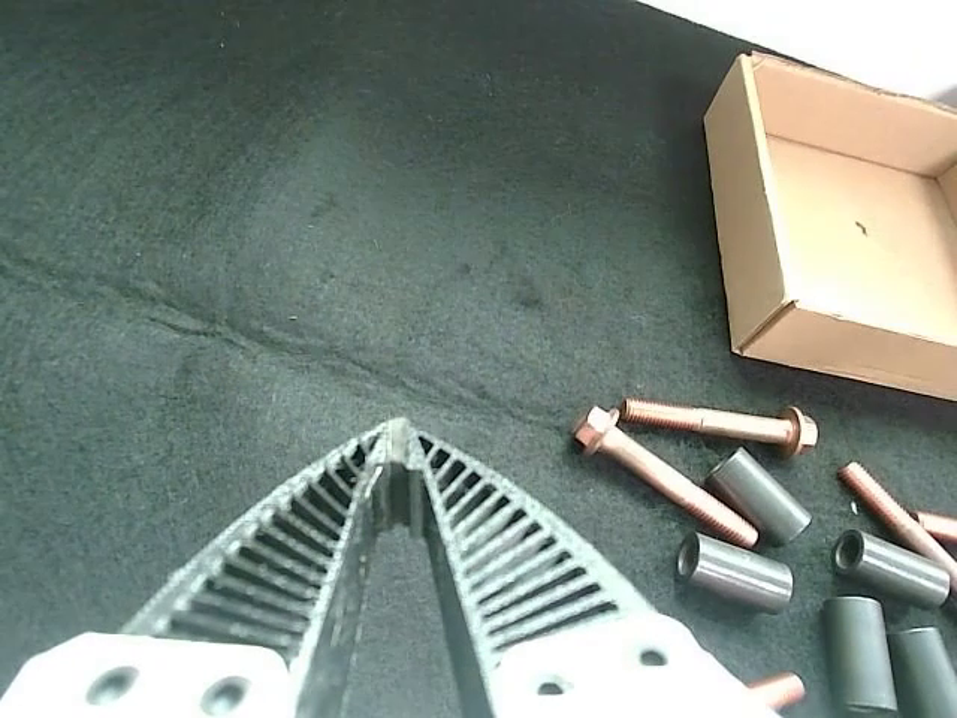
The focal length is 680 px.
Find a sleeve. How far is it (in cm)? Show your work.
Pixel: (733, 575)
Edges: (726, 598), (744, 549)
Size in pixels = sqrt((744 - 726)**2 + (598 - 549)**2) = 52 px
True size ~ 1.7 cm
Depth = focal length * true size / size in pixels = 680 * 1.7 / 52 = 22.2 cm
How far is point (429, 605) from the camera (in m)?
0.20
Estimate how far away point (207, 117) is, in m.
0.28
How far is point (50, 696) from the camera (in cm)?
6.7
